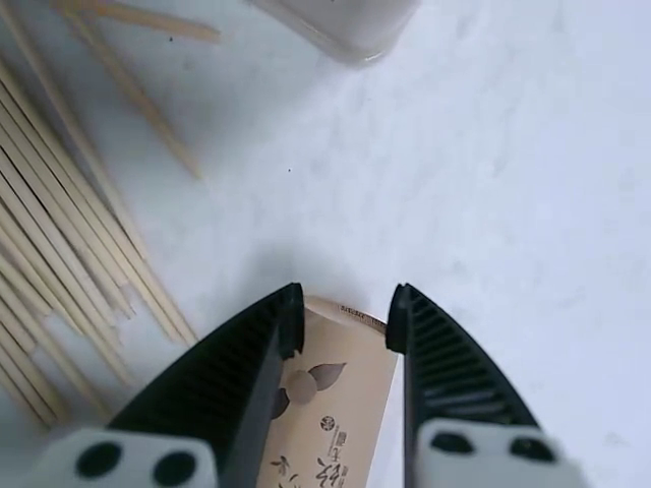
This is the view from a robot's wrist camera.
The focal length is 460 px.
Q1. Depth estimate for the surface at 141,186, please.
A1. about 21.5 cm

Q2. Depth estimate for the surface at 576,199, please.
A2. about 22.7 cm

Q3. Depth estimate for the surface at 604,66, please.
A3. about 21.6 cm

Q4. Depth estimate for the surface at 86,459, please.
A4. about 7.1 cm

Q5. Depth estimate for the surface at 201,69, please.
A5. about 20.7 cm

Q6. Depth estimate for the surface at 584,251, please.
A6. about 23.2 cm

